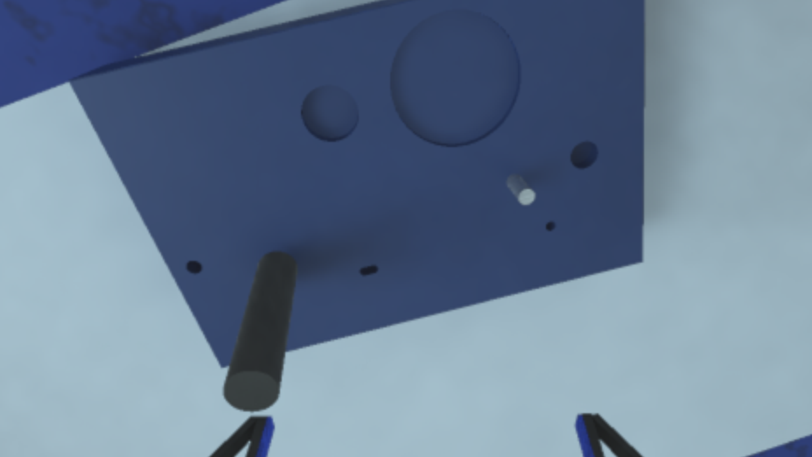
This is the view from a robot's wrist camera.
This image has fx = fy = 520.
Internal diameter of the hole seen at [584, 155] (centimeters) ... 1.1
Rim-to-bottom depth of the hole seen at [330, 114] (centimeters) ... 0.5
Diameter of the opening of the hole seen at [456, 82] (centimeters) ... 4.7
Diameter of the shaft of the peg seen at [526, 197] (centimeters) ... 0.6
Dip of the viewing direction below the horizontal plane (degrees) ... 63
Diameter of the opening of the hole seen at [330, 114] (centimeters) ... 2.0
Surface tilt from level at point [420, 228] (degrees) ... 0
